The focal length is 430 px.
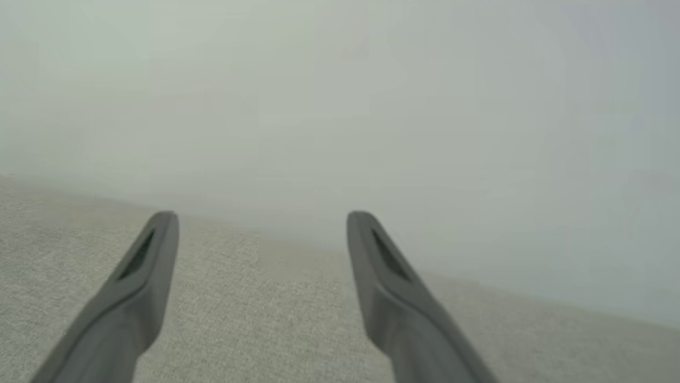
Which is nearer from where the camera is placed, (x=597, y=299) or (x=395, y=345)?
(x=395, y=345)

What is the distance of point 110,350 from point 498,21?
0.470 m

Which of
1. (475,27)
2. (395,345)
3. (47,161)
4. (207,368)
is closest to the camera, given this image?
(395,345)

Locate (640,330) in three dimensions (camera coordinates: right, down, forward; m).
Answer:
(0.218, 0.103, 0.342)

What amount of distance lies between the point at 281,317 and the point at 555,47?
1.228ft

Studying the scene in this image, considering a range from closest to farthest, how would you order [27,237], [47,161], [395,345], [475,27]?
1. [395,345]
2. [27,237]
3. [475,27]
4. [47,161]

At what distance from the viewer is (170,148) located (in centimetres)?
56.2

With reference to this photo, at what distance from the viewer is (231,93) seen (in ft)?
1.705

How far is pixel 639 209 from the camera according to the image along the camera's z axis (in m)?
0.483

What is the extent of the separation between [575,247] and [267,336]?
1.309ft

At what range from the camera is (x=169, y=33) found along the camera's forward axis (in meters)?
0.508

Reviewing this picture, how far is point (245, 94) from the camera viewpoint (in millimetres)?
516

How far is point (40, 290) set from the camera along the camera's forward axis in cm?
24.1

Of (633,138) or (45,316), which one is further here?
(633,138)

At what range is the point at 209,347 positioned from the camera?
22.8cm

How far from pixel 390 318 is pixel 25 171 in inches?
30.71

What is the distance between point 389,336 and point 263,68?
0.466 meters

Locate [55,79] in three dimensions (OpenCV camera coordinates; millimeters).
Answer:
(-424, -171, 562)

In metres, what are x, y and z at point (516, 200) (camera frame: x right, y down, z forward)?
(0.190, 0.010, 0.503)

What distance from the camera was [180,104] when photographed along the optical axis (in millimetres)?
538

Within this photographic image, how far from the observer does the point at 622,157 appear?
0.470m

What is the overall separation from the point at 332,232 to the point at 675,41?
0.386 meters

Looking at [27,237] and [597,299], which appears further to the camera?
[597,299]
